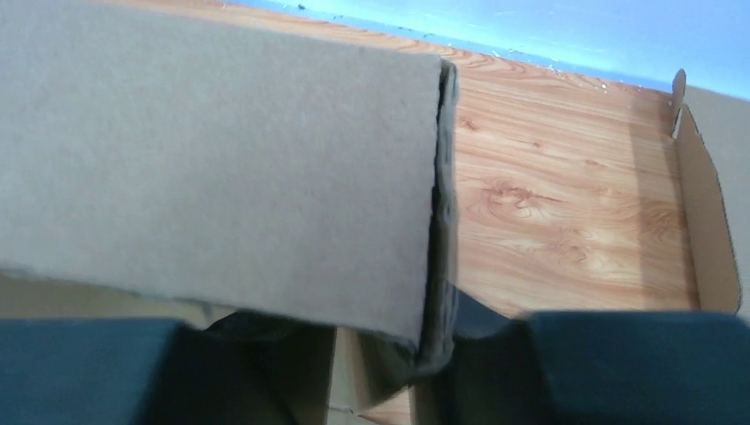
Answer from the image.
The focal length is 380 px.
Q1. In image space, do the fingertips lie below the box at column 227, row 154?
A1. yes

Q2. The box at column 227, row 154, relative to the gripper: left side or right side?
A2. left

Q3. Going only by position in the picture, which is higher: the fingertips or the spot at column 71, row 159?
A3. the spot at column 71, row 159

